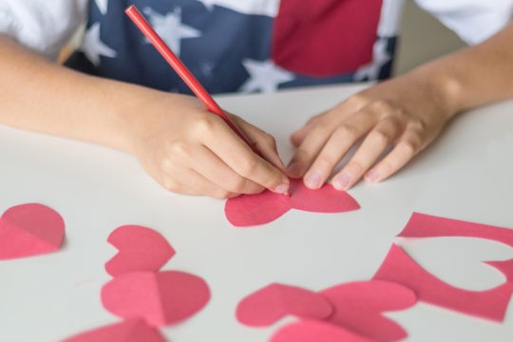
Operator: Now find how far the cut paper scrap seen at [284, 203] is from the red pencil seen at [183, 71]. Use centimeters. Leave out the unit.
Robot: 10.8
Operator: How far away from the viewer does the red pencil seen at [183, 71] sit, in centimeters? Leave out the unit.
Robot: 69.3
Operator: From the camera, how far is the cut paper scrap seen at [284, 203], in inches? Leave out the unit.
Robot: 27.5
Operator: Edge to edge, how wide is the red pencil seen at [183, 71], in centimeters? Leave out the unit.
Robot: 0.6
